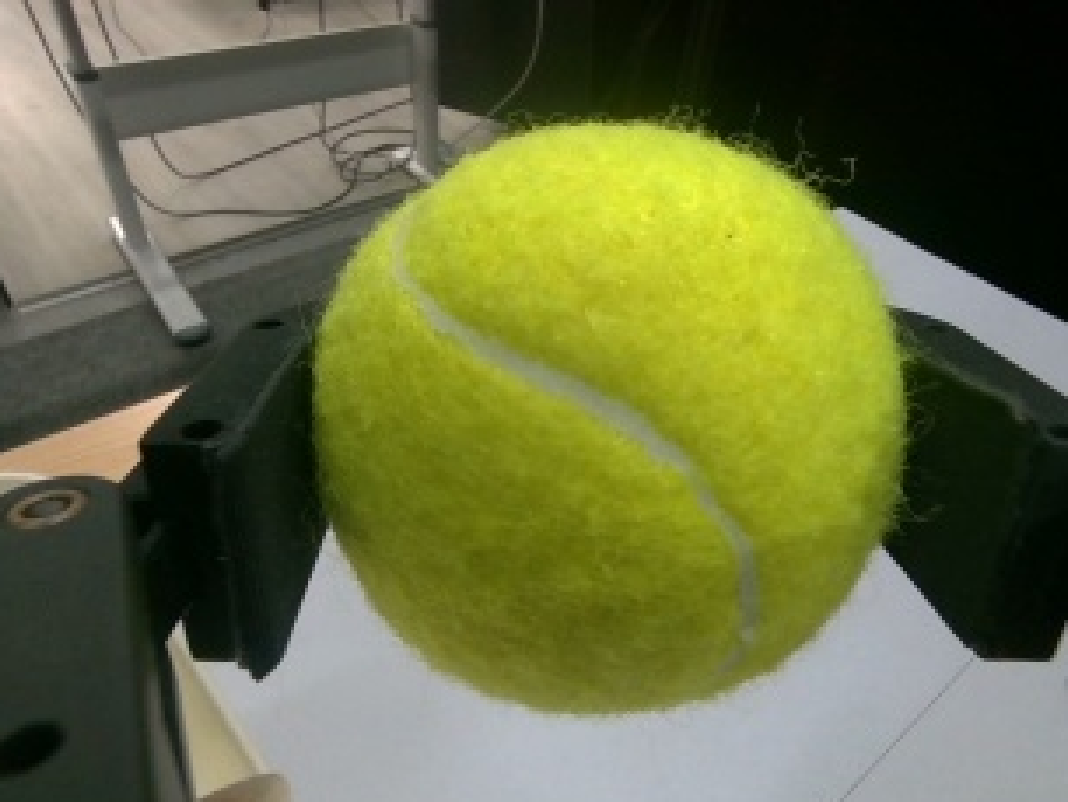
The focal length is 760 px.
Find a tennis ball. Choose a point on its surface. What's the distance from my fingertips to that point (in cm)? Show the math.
Where the fingertips would meet: pixel (575, 387), depth ≈ 10.8 cm
Tennis ball: pixel (611, 386), depth ≈ 7.0 cm
Ahead = object depth - fingertip depth = 7.0 - 10.8 = -3.8 cm
Right of the fingertips ≈ 0.2 cm
Down from the fingertips ≈ 0.2 cm
Total distance = sqrt(ahead^2 + right^2 + down^2) = sqrt((-3.8)^2 + 0.2^2 + 0.2^2) = 3.8 cm
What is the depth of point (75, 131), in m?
2.165
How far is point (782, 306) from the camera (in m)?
0.073
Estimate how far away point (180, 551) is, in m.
0.080
